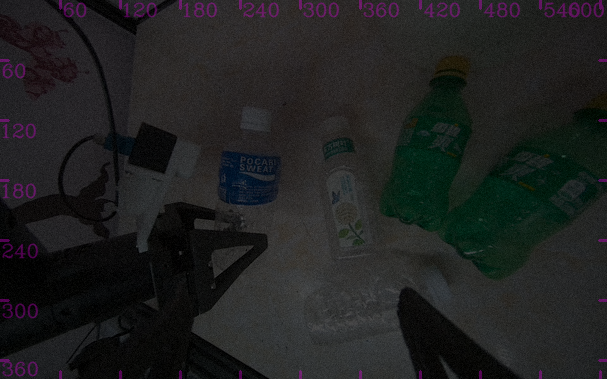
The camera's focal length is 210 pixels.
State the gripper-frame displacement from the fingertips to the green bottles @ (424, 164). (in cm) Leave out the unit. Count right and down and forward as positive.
+12.4, -1.0, +12.2
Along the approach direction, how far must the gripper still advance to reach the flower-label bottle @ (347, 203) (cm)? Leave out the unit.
13.3
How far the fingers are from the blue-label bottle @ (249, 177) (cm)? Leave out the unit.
12.2
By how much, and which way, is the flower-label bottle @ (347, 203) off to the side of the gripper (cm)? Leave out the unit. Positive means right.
+6.0
